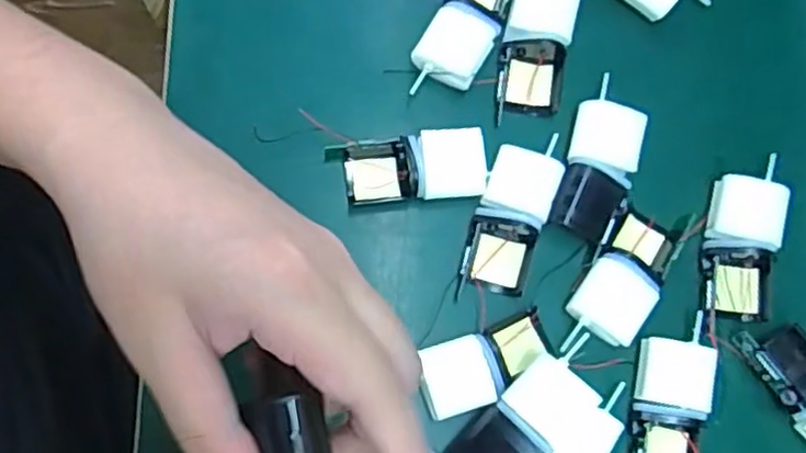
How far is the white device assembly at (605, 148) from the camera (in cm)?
40.6
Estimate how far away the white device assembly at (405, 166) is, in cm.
40.8
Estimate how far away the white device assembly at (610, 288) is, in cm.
39.6
